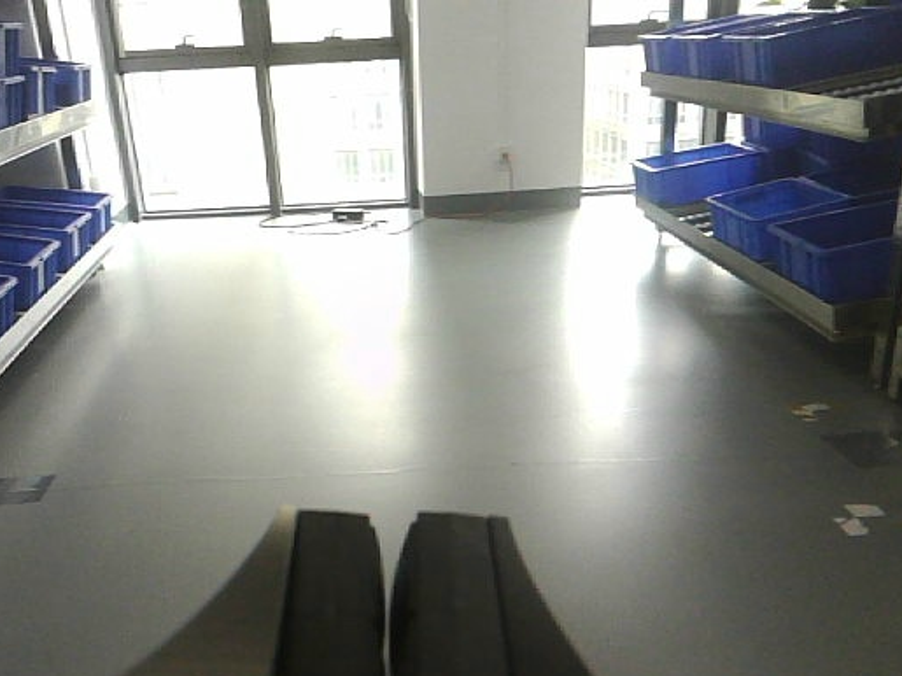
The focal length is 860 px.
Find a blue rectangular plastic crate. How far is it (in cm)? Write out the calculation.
Location: (838, 253)
Edges: (775, 264), (892, 248)
Size in the image = √((892 - 775)² + (264 - 248)²) = 118 px
True size ≈ 35.6 cm
Depth = focal length × true size / size in the image = 860 × 35.6 / 118 = 259.5 cm
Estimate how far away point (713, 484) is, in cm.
193.2
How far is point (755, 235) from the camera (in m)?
2.83
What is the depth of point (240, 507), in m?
1.93
